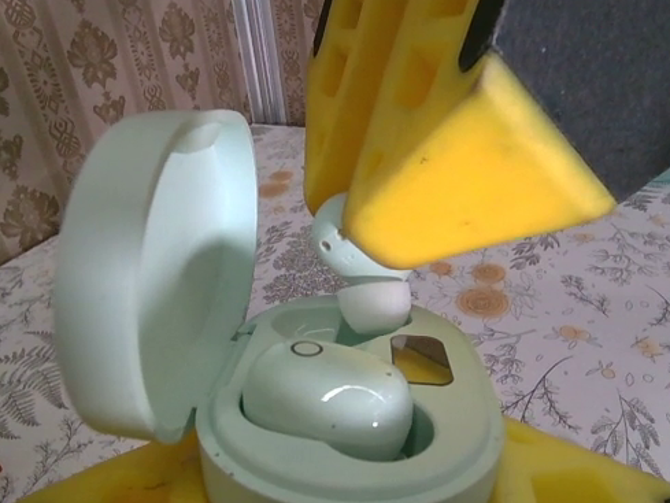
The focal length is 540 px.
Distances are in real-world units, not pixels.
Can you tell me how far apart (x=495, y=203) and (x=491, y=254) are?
15.77 inches

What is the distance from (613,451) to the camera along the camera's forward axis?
28.4cm

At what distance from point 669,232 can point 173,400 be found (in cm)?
51.1

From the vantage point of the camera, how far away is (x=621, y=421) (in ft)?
0.983

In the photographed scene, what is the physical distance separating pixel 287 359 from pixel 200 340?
0.078ft

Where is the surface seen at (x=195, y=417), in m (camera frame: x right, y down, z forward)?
(-0.018, 0.021, 0.069)

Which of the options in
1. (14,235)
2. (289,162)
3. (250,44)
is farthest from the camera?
(250,44)

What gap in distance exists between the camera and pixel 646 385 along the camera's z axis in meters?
0.320

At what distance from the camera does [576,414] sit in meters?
0.307

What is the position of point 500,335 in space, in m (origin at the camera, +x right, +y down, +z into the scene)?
(0.117, 0.059, 0.373)

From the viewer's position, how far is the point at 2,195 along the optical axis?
534 mm

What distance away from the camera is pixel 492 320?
38.7 cm

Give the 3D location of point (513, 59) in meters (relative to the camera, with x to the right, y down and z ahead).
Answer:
(0.021, -0.023, 0.063)

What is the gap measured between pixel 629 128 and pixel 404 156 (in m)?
0.032

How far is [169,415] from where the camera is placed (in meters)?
0.063

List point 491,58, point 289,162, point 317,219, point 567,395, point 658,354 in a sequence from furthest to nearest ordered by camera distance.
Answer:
point 289,162 > point 658,354 > point 567,395 > point 317,219 > point 491,58

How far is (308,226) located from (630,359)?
308mm

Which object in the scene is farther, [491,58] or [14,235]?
[14,235]

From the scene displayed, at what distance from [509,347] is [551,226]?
0.301 meters

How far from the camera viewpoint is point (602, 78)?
0.068m

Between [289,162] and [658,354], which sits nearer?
[658,354]

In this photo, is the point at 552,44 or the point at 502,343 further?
the point at 502,343

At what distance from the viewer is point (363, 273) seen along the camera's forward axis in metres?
0.096
